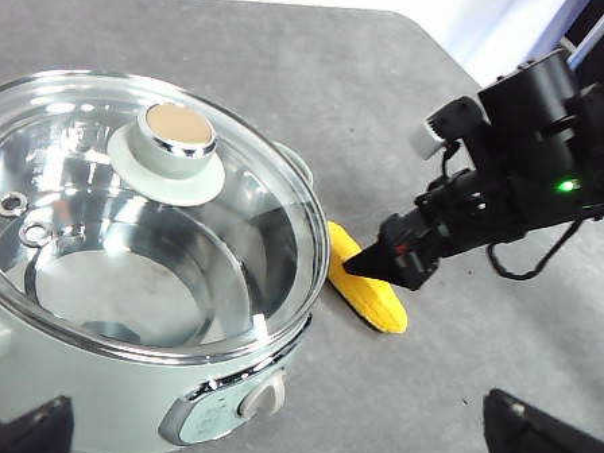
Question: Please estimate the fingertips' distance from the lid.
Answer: 36.2 centimetres from the fingertips.

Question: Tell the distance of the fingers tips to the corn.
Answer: Close to 44.3 centimetres.

